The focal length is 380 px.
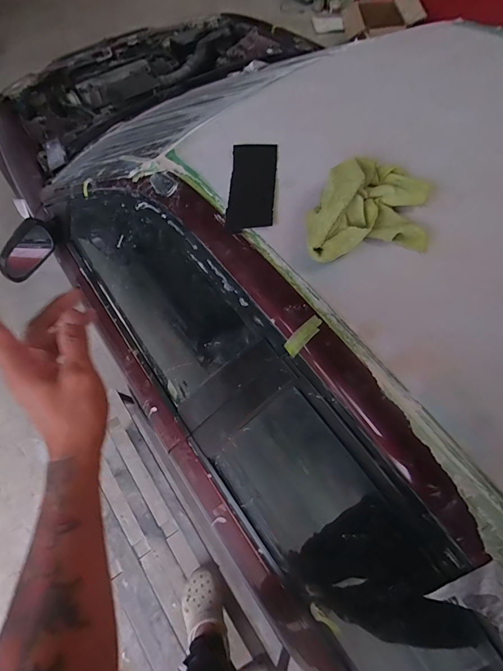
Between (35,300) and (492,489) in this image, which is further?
(35,300)

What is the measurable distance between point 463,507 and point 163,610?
3.310ft

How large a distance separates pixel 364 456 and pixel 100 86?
2.348 m

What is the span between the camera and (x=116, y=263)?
1.171m

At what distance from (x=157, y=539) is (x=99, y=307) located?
76.2 cm

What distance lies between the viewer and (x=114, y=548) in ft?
3.841

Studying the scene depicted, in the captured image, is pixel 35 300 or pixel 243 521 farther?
pixel 35 300

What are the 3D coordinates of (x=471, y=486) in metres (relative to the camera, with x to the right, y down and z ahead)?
(0.290, 0.199, 0.495)

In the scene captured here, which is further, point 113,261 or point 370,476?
point 113,261

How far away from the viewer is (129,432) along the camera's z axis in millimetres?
1320

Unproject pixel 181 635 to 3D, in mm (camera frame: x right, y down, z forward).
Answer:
(-201, 860, 1079)

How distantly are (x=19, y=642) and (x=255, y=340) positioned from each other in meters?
0.494

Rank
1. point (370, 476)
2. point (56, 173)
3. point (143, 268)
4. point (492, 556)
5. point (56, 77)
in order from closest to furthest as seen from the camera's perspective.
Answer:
point (492, 556)
point (370, 476)
point (143, 268)
point (56, 173)
point (56, 77)

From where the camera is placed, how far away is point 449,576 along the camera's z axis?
0.507 m

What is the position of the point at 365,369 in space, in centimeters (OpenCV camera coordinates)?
(17.1, 5.1, 56.3)

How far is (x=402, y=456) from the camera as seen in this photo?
53.8 centimetres

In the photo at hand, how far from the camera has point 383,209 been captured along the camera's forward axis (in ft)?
2.133

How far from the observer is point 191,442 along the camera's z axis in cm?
97.7

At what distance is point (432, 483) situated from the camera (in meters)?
0.505

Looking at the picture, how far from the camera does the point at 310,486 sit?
3.103 ft

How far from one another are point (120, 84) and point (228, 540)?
221.3cm

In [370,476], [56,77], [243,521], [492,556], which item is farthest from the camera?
[56,77]

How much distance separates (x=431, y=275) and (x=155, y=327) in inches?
31.81
